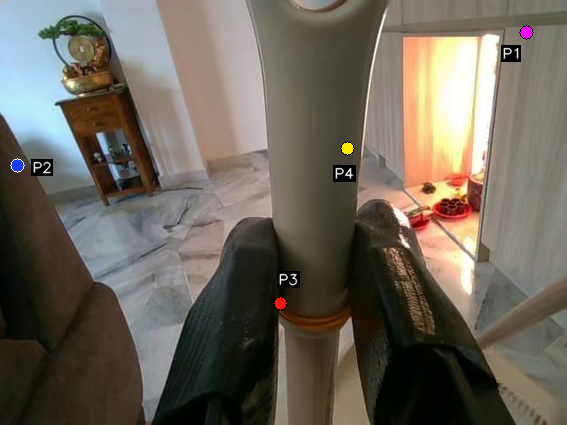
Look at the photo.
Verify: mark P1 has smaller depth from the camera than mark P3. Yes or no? No.
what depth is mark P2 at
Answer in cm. Mark P2 appears at a camera distance of 74.0 cm.
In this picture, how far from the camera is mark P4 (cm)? Mark P4 appears at a camera distance of 7.6 cm.
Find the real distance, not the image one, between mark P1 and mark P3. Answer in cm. The straight-line distance between mark P1 and mark P3 is 107.3 cm.
